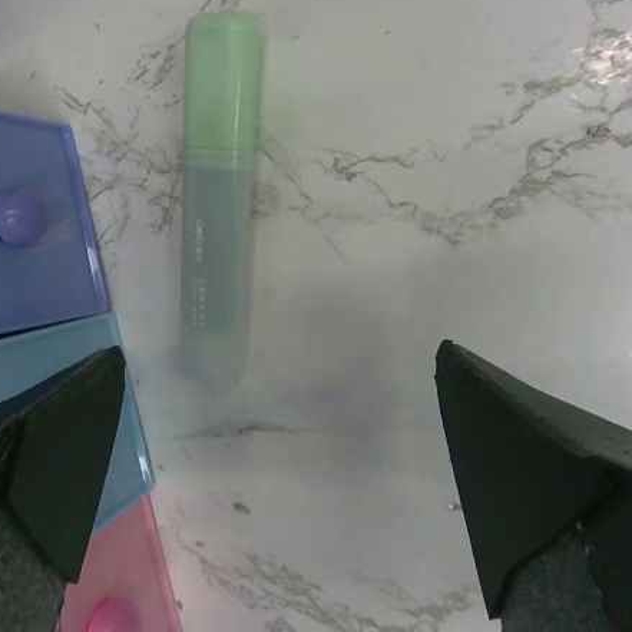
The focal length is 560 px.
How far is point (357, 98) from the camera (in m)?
0.169
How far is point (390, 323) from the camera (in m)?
0.176
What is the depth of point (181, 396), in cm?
21.4
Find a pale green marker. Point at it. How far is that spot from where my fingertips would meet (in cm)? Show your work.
Where the fingertips would meet: pixel (278, 360), depth ≈ 14.9 cm
Pale green marker: pixel (217, 217), depth ≈ 17.8 cm
Ahead = object depth − fingertip depth = 17.8 − 14.9 = 2.9 cm
Right of the fingertips ≈ -2.0 cm
Down from the fingertips ≈ -4.2 cm
Straight-line distance = √(ahead² + right² + down²) = √(2.9² + (-2.0)² + (-4.2)²) = 5.5 cm
